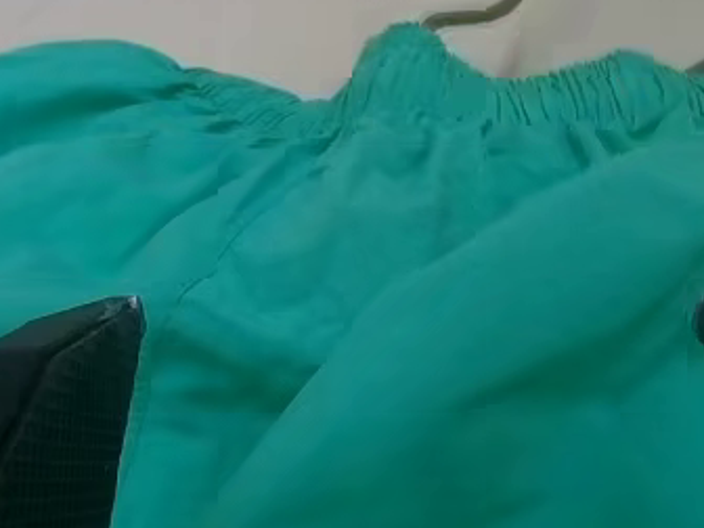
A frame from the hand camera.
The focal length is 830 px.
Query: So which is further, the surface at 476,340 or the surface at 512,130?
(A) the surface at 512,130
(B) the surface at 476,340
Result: A
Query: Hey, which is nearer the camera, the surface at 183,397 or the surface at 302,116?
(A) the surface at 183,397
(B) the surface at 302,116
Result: A
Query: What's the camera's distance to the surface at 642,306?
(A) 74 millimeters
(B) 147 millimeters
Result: B
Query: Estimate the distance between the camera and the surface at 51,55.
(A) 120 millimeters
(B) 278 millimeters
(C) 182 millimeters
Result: B
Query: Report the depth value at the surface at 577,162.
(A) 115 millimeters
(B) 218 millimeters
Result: B
